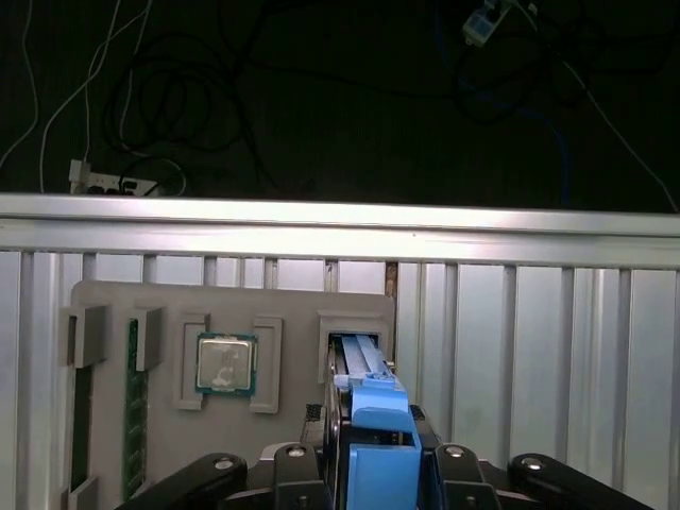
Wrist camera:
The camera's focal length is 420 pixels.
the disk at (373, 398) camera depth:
136 mm
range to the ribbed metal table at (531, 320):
282 mm
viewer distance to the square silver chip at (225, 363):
257 mm
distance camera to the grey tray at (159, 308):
262 mm
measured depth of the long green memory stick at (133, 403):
248 mm
